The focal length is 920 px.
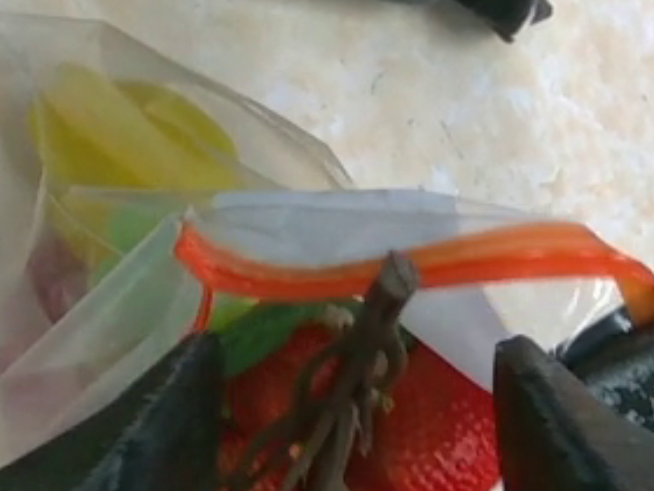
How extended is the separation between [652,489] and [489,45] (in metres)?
0.461

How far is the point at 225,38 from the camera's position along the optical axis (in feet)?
1.335

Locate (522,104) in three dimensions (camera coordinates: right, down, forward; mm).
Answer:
(114, -83, 530)

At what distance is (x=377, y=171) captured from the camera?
45.0 centimetres

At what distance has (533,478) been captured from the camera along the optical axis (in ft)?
0.396

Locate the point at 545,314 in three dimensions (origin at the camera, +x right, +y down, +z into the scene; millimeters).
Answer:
(39, 12, 164)

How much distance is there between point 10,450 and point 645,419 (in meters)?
0.236

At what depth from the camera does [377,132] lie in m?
0.455

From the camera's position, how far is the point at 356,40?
0.457m

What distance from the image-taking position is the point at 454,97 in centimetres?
49.5

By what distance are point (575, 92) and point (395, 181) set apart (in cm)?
17.6

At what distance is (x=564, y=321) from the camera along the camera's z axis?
0.164 metres

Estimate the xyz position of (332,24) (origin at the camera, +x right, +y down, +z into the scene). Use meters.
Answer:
(0.003, -0.108, 0.448)

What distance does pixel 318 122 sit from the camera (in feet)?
1.416

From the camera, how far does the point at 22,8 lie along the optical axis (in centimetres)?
35.0
